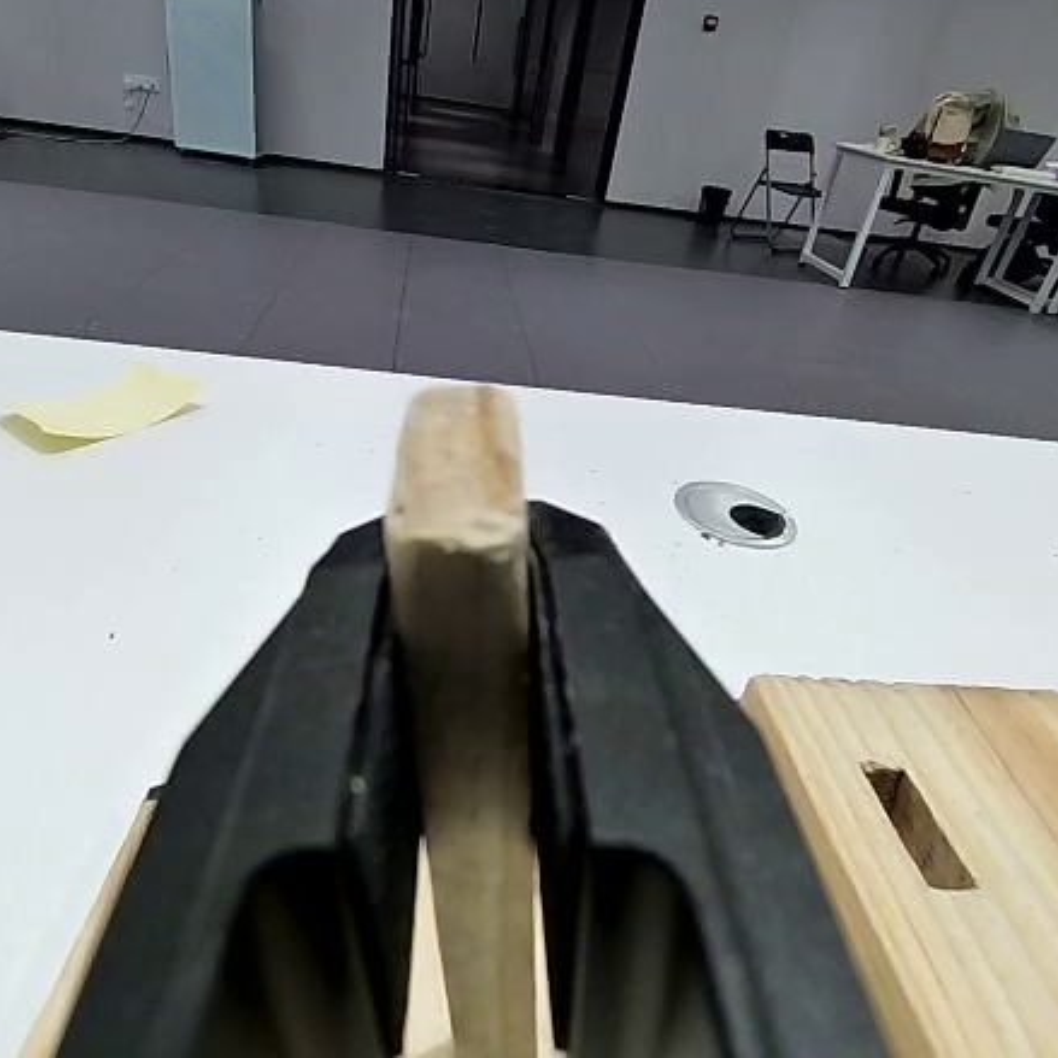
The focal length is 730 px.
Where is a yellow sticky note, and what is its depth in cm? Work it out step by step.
Position in the image: (145, 396)
Endpoints: (40, 428), (194, 380)
Size in the image = sqrt((194 - 40)^2 + (428 - 380)^2) = 161 px
Real size: about 8.3 cm
Distance from the camera = focal length * real size / size in the image = 730 * 8.3 / 161 = 37.6 cm
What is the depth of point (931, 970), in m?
0.141
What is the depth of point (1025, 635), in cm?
31.8
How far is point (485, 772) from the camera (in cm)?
7.4
